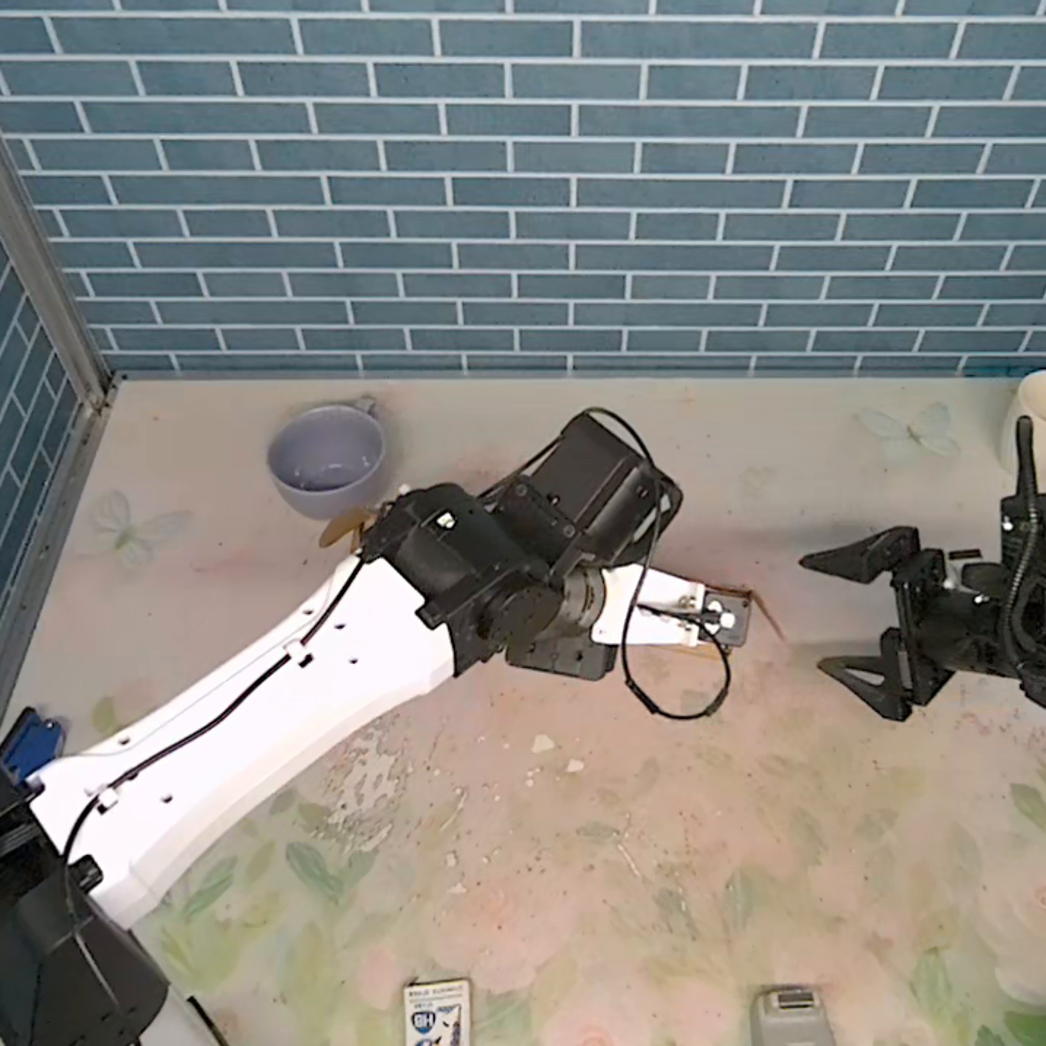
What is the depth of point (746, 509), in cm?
113.6
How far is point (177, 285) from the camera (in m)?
1.176
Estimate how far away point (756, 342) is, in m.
1.247
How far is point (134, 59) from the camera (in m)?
0.981
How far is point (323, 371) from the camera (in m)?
1.282
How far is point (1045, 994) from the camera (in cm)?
82.1
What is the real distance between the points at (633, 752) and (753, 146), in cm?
58.9
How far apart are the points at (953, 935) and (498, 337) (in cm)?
76.0
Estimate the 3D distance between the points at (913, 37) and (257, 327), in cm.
75.0
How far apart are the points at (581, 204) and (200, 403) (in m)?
0.497
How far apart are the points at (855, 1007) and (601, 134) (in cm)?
78.5
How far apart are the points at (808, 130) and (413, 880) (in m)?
0.770
